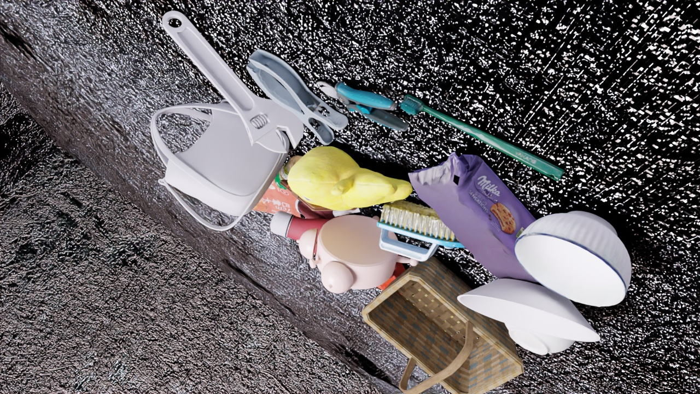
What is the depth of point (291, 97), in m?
0.706
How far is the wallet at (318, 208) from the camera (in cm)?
84.1
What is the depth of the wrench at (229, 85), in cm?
75.2
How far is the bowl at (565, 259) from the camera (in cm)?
54.1
